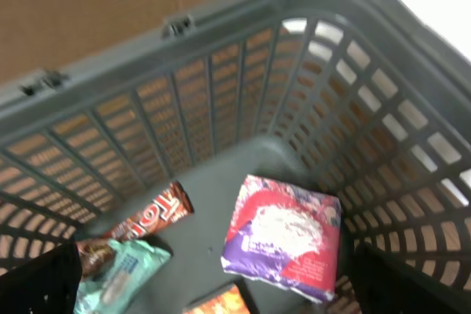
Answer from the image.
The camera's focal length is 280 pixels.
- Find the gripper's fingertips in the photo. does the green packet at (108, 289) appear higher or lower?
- lower
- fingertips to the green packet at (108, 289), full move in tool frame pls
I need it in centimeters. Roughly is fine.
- 13 cm left, 22 cm down, 16 cm forward
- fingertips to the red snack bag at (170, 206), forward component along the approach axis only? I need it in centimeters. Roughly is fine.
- 26 cm
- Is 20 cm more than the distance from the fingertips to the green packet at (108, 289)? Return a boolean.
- false
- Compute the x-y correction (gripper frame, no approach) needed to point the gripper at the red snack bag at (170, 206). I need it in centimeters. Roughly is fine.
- 6 cm left, 16 cm down
